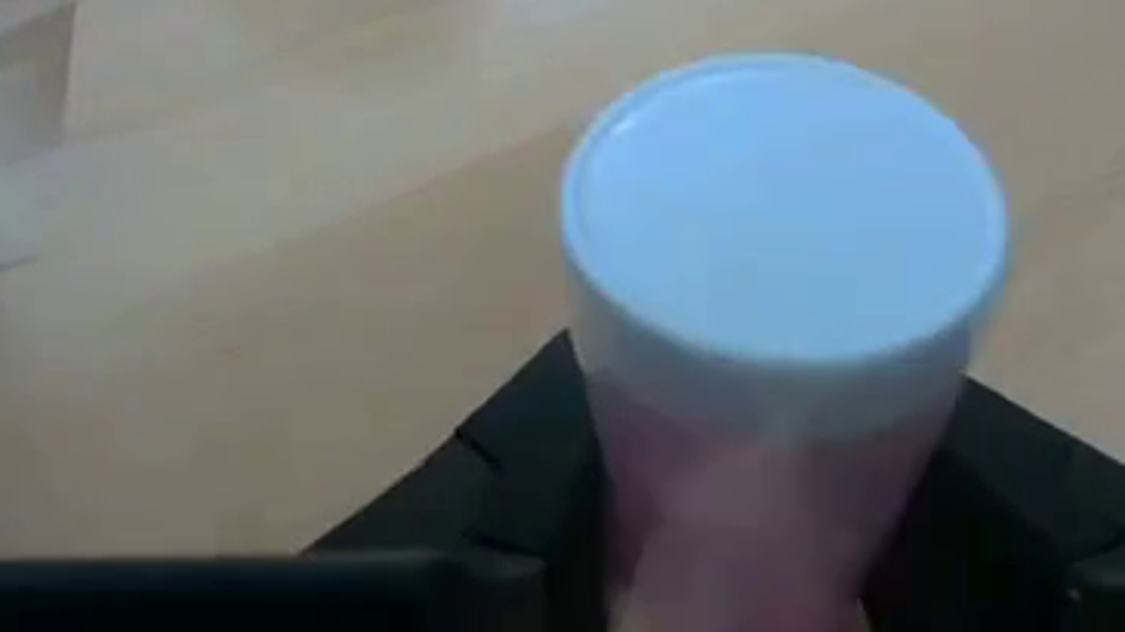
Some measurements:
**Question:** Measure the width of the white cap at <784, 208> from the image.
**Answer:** approximately 0.027 m

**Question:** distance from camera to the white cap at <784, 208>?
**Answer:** approximately 0.063 m

